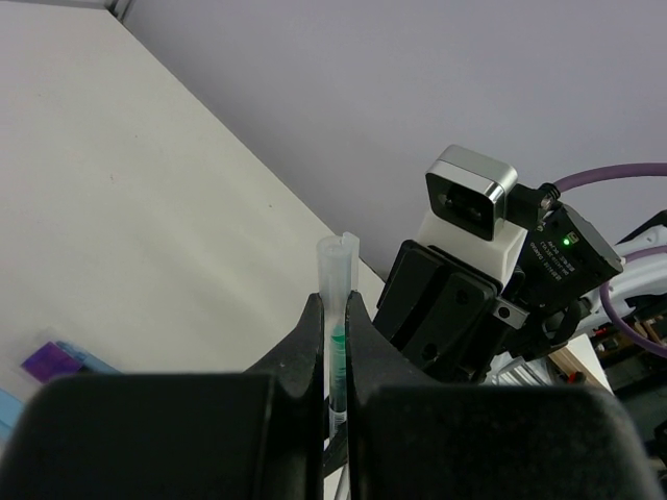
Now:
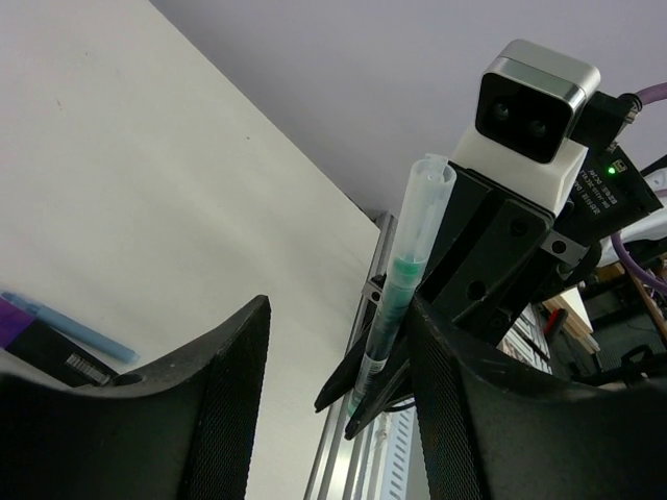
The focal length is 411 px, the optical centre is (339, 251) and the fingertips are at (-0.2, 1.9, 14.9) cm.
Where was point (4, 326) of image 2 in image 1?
[57, 370]
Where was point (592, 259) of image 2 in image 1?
[573, 319]
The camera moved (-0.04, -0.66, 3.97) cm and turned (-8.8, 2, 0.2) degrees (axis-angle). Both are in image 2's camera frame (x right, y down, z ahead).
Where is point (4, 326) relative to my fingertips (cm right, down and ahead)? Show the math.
In image 1: (57, 370)
Lens distortion: small
With the camera's turn undone = (57, 370) rotated by (8.8, -2, -0.2) degrees = (45, 307)
Shift in x = 45 - 4 = 41 px
Pixels from centre = 45 - 339 = -294 px
Depth = (focal length · move right - pixels from centre · move ahead) / shift = (411 · (-0.04) - (-294) · 3.97) / 41 = (-16.44 - (-1167.18)) / 41 = 1150.74 / 41 = 28.1 cm
Right of the camera ≈ -23.3 cm
Down from the camera ≈ 5.2 cm
From the fingertips = (right, down, depth) - fingertips = (-23.3, 5.2, 28.1) - (-0.2, 1.9, 14.9) = (-23.1, 3.3, 13.2) cm
Between the fingers? no
